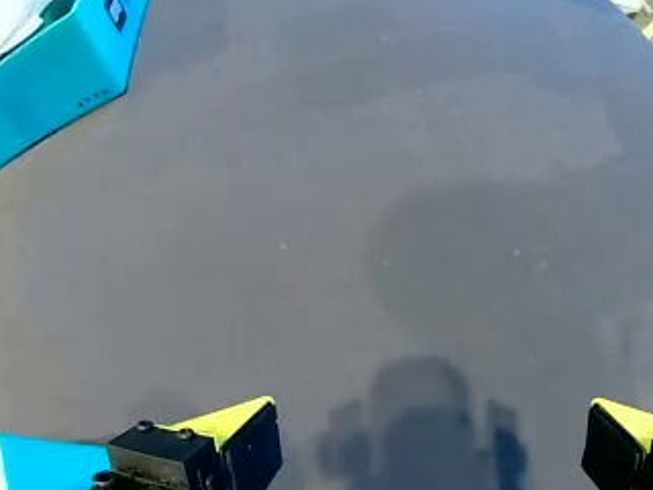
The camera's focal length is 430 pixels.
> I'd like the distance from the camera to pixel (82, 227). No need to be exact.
Approximately 41 centimeters.
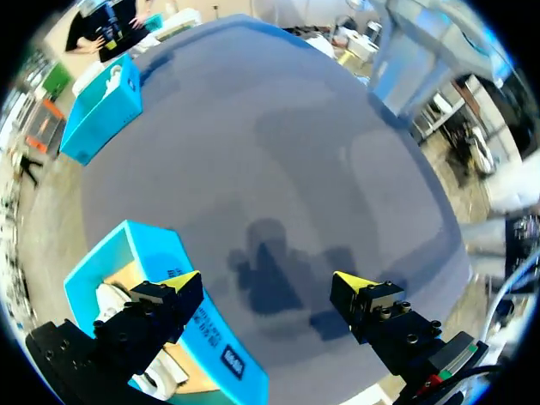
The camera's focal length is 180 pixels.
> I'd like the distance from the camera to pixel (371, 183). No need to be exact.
Approximately 34 centimeters.
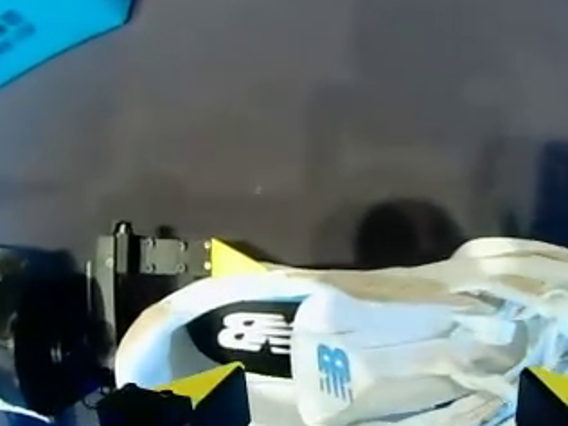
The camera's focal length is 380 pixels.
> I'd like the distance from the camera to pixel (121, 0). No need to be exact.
Approximately 29 centimeters.
